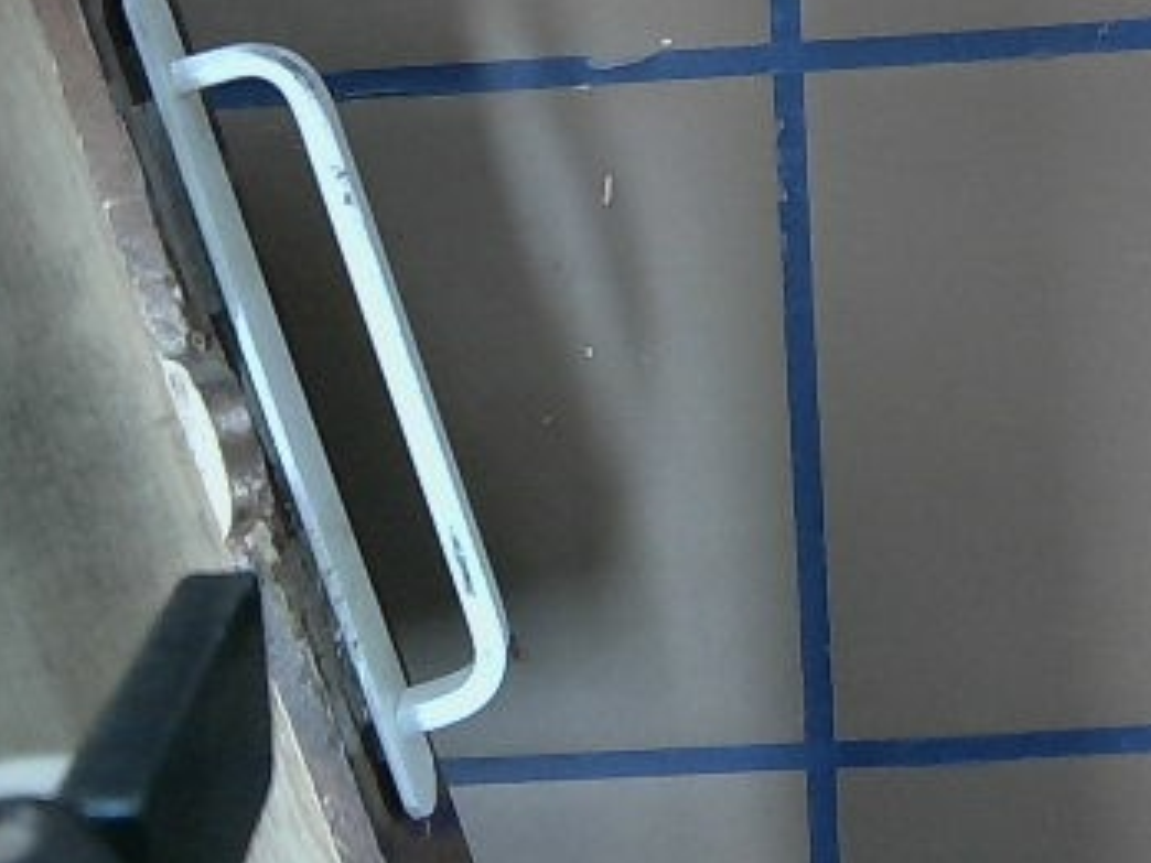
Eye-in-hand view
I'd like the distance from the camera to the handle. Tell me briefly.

Roughly 13.9 inches.

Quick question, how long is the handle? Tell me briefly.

Around 6.4 inches long.

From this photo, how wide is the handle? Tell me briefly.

About 1.4 inches.

